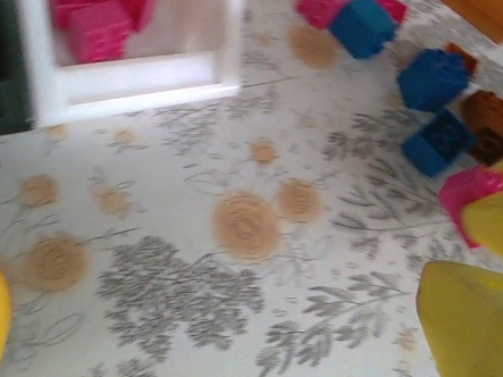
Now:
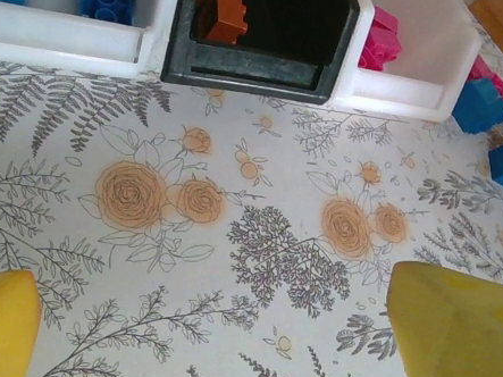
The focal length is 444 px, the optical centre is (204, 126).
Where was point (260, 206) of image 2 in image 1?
[134, 240]
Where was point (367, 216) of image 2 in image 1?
[268, 203]
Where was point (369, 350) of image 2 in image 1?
[299, 360]
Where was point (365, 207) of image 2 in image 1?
[264, 193]
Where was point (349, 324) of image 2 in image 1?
[269, 339]
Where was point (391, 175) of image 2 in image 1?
[288, 144]
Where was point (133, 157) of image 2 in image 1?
out of view
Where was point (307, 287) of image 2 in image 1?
[211, 317]
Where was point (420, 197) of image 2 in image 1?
[328, 157]
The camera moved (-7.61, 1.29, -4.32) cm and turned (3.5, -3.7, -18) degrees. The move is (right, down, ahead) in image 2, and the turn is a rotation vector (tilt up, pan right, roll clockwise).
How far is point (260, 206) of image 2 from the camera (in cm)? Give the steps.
In image 1: (134, 240)
Lens distortion: small
With the camera's turn undone = (134, 240) rotated by (-3.5, 3.7, 18) degrees = (126, 244)
Parallax in x = 126 - 260 = -134 px
Pixels from centre = 126 - 204 = -78 px
Depth = (focal length * move right - pixels from centre * move ahead) / parallax = (444 * (-7.61) - (-78) * (-4.32)) / (-134) = (-3378.84 - 336.96) / (-134) = -3715.8 / (-134) = 27.7 cm
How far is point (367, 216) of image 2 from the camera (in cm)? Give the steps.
In image 1: (268, 203)
Lens distortion: small
With the camera's turn undone = (268, 203) rotated by (-3.5, 3.7, 18) degrees = (266, 253)
Parallax in x = 266 - 367 = -101 px
Pixels from centre = 266 - 204 = 62 px
Depth = (focal length * move right - pixels from centre * move ahead) / parallax = (444 * (-7.61) - 62 * (-4.32)) / (-101) = (-3378.84 - (-267.84)) / (-101) = -3111 / (-101) = 30.8 cm
